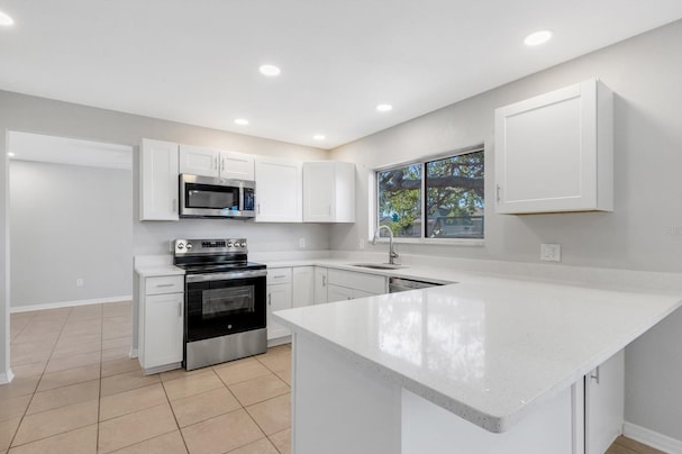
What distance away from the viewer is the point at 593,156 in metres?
1.87

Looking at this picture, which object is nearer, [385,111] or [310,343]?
[310,343]

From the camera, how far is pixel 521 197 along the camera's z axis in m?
2.18

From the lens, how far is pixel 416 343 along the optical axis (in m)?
0.95

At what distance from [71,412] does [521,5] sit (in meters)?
3.62

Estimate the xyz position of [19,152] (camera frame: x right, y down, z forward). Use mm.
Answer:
(-4343, -1009, 4731)

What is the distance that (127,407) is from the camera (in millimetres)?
2360

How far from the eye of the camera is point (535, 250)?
7.89 ft

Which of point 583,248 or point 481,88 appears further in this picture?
point 481,88

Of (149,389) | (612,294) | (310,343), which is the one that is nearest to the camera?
(310,343)

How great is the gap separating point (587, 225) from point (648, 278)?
429 millimetres

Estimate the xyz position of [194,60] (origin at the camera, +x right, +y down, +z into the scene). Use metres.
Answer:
(-0.97, -1.11, 2.31)

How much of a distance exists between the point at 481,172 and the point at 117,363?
3.68 meters

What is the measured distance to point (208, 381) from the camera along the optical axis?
9.06 feet

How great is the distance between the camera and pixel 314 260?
4283 millimetres

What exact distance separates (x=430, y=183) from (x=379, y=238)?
87 cm

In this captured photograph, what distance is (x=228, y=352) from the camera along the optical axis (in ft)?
10.4

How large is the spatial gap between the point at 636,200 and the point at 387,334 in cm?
188

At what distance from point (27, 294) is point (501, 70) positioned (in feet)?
21.8

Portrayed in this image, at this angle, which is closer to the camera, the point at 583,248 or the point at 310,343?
the point at 310,343

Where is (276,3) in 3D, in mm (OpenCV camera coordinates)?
(-322, -1128, 1753)

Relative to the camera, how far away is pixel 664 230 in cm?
185

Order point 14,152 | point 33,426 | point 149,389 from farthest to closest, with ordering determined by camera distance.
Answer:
point 14,152, point 149,389, point 33,426
